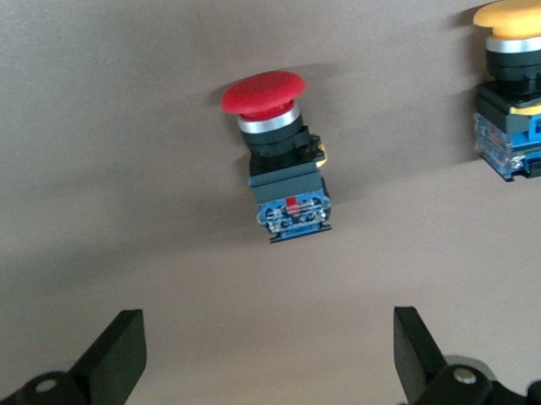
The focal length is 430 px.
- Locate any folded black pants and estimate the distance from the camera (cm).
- not visible
